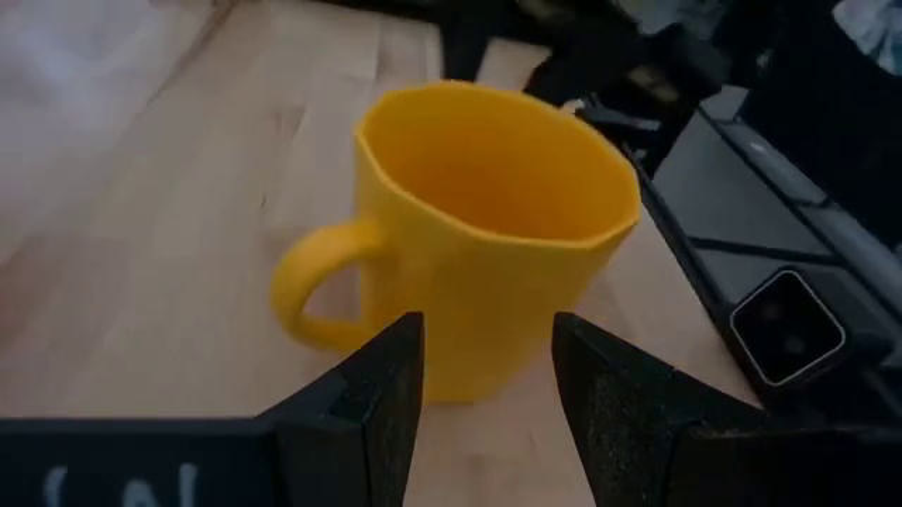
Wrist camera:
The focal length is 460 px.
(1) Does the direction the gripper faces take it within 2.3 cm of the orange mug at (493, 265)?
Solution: Yes
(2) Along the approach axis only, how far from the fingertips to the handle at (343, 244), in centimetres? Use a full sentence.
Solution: Looking down the gripper's axis, the fingertips are behind the handle at (343, 244) by 2.5 cm.
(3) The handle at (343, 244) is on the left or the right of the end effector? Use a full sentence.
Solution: The side of the gripper that the handle at (343, 244) is on is the left.
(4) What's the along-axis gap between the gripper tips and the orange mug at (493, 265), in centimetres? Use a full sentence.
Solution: Ignoring sideways offset, the orange mug at (493, 265) is ahead of the fingertips along the gripper's axis by 1.7 cm.
